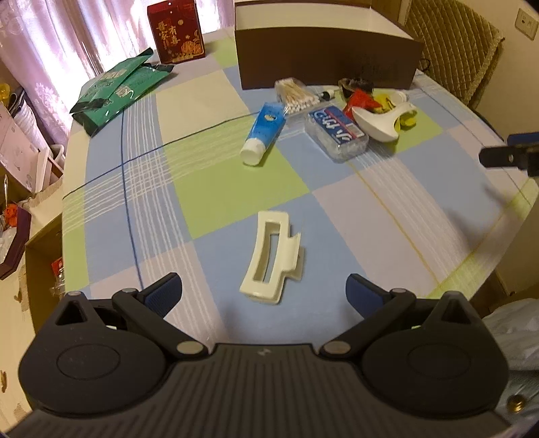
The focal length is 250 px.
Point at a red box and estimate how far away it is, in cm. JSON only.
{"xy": [175, 23], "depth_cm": 39.6}
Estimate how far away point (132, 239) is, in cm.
27.2
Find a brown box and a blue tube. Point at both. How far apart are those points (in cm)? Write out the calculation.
Brown box: at (315, 41), depth ≈ 32.4 cm
Blue tube: at (270, 120), depth ≈ 34.2 cm
Gap across the image ≈ 15.7 cm
Depth gap = 34.2 - 32.4 = 1.8 cm
Total distance = √(gap across the image² + depth gap²) = √(15.7² + 1.8²) = 15.8 cm
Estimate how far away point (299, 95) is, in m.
0.357
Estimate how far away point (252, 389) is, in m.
0.045
